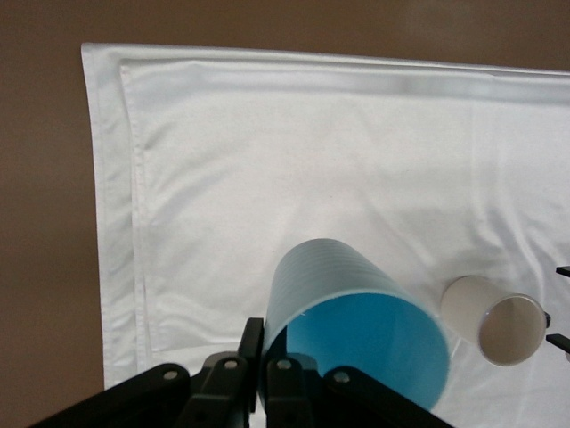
What depth would a depth sensor at the camera report for pixel x=250, y=228 (cm)? No need to be exact. Don't use digits. -> Forty-four centimetres
Tell me how far into the scene pixel x=121, y=376 sits, measured from the camera. Use cm. No need to be exact. Don't use digits. -> Forty-four centimetres
How do pixel x=447, y=187 and pixel x=215, y=34 compare, which is closer to the camera? -> Pixel x=215, y=34
Estimate the distance from the camera to pixel x=39, y=94. Use cm. No need to be exact. Don't use digits. -> Thirty-nine centimetres
What's the range from the camera to pixel x=372, y=119 (cm)? No need to be exact. Don't use digits. -> Forty-four centimetres
What distance is there between pixel x=215, y=34 and pixel x=121, y=376 (cm)? No need to be exact. Don't use digits. -> Forty-four centimetres
